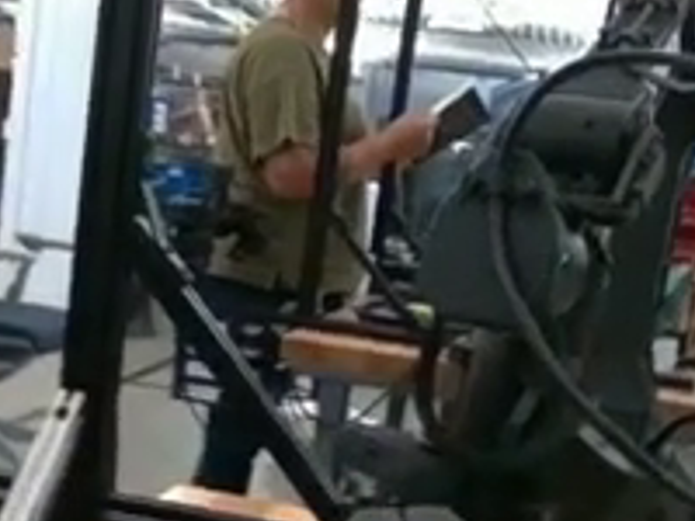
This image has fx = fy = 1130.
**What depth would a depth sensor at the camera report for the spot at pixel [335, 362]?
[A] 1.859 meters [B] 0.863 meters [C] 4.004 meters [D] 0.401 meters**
A

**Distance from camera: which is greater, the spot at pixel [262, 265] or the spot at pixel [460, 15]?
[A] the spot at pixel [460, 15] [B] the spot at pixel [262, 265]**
A

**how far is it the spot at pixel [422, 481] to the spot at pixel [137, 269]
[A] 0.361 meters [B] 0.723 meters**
A

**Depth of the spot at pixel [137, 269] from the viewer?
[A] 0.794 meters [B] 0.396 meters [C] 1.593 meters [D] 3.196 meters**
A

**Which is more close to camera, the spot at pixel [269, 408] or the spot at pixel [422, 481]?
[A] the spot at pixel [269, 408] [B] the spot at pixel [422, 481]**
B

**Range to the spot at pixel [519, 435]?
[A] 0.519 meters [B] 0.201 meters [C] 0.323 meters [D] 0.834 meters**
A

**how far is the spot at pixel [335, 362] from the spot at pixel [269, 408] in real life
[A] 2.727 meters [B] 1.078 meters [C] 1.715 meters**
B

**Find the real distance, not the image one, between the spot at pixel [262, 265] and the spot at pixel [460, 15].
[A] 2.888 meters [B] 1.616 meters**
A

